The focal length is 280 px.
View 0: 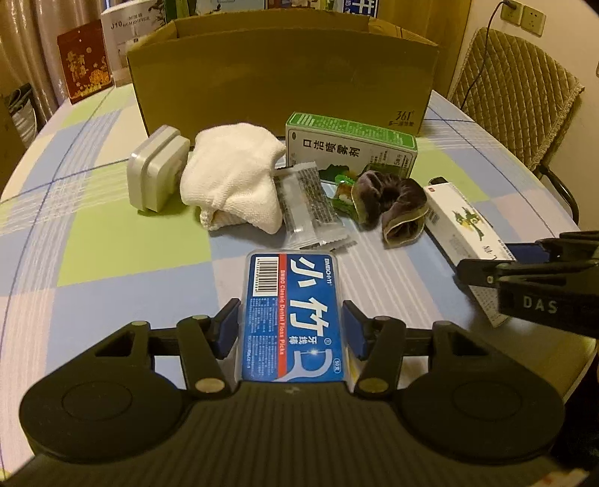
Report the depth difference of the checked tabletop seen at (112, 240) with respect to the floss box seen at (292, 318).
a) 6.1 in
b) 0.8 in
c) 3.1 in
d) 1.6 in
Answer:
c
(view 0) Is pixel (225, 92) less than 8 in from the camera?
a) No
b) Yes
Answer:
a
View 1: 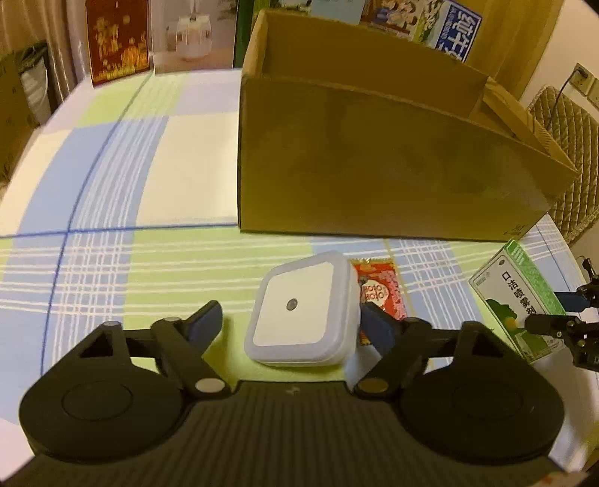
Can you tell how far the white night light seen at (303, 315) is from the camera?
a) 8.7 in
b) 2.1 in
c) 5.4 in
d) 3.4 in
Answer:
c
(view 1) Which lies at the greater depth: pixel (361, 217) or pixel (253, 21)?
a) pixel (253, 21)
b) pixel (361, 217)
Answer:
a
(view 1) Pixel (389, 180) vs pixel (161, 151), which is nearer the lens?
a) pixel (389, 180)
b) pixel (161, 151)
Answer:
a
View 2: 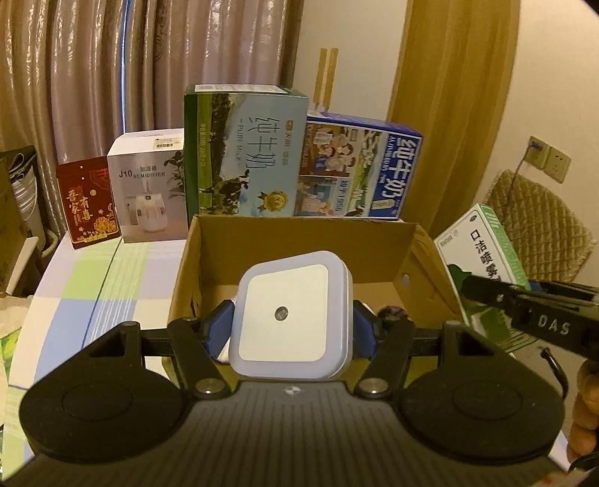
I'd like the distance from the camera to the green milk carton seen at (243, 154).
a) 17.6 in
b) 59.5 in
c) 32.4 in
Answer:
a
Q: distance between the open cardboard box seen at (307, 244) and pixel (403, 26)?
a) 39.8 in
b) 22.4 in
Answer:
b
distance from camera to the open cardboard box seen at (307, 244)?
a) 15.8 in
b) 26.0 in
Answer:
a
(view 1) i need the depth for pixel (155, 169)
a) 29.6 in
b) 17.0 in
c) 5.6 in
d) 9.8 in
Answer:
d
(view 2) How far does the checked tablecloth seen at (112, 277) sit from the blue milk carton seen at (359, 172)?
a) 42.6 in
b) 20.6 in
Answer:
b
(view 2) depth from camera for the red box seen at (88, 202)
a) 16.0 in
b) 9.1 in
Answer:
a
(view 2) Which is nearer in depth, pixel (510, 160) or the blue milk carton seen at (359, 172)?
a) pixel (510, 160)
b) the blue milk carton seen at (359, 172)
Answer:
b
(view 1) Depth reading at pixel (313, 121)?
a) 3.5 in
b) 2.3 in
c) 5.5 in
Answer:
c
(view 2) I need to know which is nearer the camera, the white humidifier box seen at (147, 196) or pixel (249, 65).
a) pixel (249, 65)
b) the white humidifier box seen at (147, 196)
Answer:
b
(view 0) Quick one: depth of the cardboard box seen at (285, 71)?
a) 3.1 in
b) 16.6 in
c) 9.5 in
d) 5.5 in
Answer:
c
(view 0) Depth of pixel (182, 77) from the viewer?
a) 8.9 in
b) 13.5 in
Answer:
a
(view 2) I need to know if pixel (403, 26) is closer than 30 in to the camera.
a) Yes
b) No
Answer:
a
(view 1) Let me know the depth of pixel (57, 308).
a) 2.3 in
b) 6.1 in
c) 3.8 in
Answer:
b
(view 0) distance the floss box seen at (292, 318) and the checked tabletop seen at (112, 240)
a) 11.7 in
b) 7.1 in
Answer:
b
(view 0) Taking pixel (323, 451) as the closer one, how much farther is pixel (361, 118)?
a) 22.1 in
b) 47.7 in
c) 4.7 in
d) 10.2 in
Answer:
d
